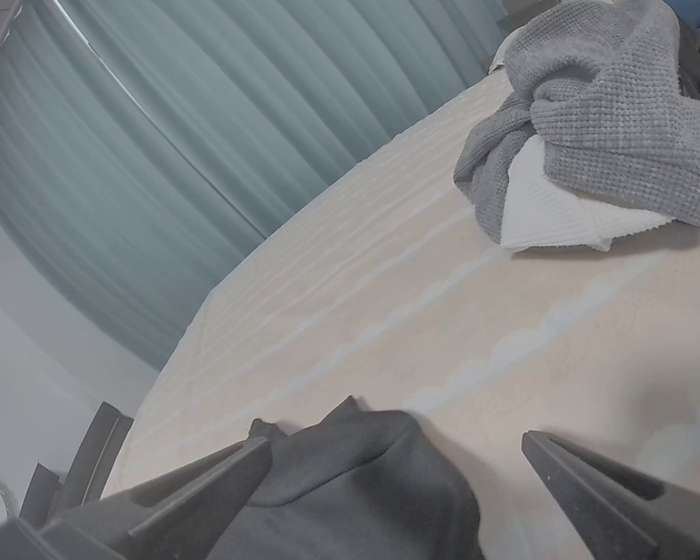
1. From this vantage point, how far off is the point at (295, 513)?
Close to 11.5 cm.
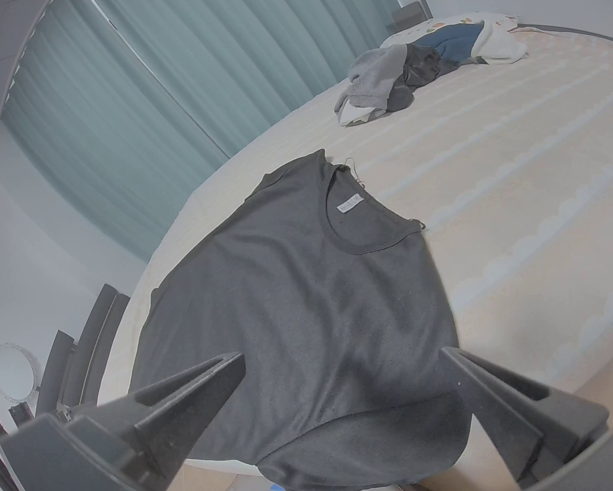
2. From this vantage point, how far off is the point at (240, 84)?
Close to 124.1 cm.
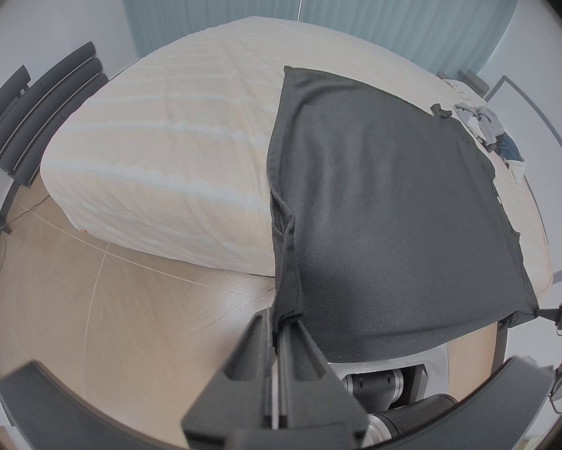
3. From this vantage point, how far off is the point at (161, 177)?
Close to 15.5 cm.
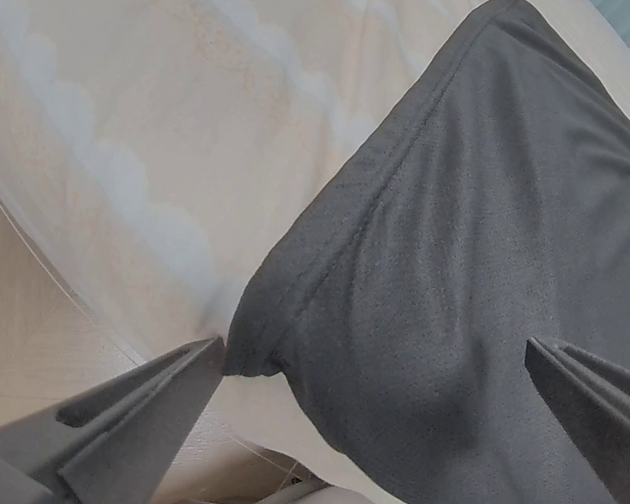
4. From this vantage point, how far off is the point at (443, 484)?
Close to 9.6 cm.
